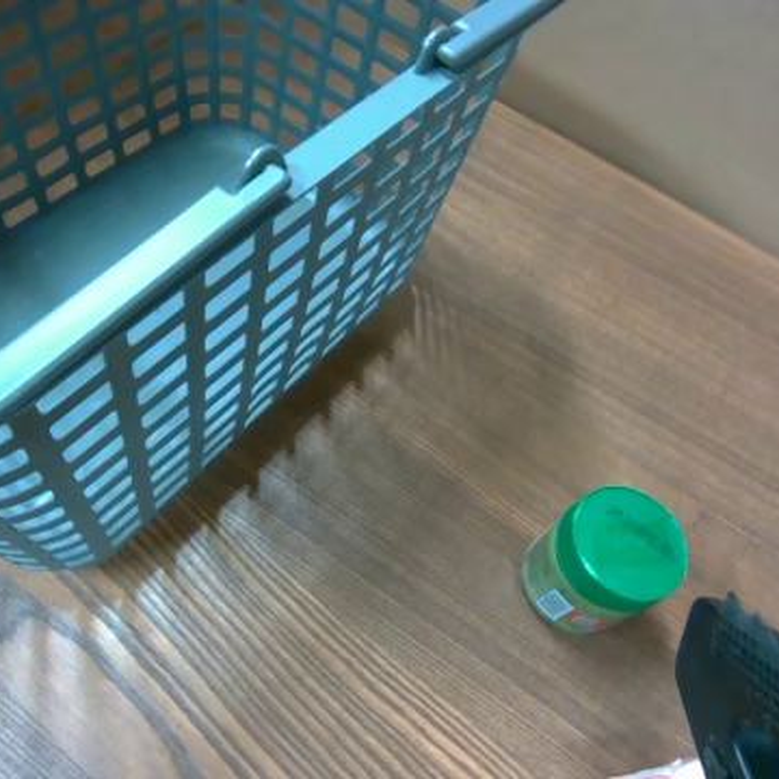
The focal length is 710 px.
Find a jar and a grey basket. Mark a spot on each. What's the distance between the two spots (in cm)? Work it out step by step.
Jar: at (604, 565), depth ≈ 37.0 cm
Grey basket: at (29, 223), depth ≈ 52.7 cm
Gap in the image plane ≈ 43.2 cm
Depth gap = 52.7 - 37.0 = 15.7 cm
Straight-line distance = √(gap in the image plane² + depth gap²) = √(43.2² + 15.7²) = 46.0 cm
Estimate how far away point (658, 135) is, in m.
0.634
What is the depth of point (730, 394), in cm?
54.3
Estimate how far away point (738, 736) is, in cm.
8.2
